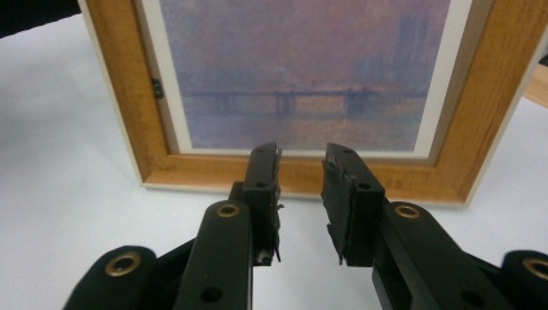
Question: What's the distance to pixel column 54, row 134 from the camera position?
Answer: around 10.7 in

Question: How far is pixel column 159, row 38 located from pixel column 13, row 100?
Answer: around 9.9 in

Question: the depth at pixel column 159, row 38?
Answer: around 6.9 in

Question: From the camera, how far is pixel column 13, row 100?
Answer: around 12.0 in

